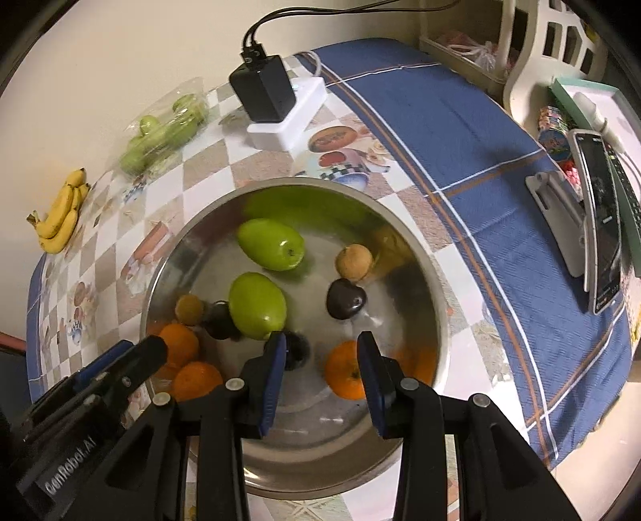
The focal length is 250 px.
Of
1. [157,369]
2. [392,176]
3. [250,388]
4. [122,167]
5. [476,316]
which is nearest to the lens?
[250,388]

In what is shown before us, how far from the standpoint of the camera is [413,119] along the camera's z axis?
0.716 feet

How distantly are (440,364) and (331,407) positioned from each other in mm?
82

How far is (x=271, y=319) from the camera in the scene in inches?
5.98

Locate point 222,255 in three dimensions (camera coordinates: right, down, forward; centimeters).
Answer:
(-8.7, -1.8, 20.8)

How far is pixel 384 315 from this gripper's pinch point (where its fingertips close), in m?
0.058

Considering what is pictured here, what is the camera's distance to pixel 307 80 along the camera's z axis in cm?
22.8

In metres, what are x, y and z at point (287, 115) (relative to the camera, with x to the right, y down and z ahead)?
(-0.033, -0.164, 0.212)

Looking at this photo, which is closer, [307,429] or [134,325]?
[307,429]

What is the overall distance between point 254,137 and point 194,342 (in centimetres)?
21.0

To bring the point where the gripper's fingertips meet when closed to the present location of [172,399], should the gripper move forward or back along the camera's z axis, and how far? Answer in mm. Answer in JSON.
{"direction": "back", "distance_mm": 64}

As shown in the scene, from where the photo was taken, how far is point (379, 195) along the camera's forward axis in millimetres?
197

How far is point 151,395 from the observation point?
0.151 m

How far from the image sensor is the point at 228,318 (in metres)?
0.170

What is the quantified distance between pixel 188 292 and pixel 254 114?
7.34 inches

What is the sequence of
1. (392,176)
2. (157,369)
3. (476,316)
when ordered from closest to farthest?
(157,369) → (476,316) → (392,176)

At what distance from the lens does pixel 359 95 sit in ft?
0.804

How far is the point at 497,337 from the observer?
14.3 cm

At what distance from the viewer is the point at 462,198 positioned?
181 millimetres

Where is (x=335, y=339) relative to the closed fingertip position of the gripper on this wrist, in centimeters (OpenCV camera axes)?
(1.0, 0.9, 4.1)

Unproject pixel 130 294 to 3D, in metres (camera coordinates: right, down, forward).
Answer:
(-0.221, 0.022, 0.225)

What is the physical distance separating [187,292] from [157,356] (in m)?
0.096

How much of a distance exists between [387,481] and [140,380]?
17.8cm

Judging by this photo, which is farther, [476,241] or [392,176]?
[392,176]

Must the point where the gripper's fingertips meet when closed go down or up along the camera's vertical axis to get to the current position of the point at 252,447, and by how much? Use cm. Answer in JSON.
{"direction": "down", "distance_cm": 9.7}

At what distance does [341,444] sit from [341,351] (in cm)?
7.3

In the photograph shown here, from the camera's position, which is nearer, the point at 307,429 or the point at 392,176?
the point at 307,429
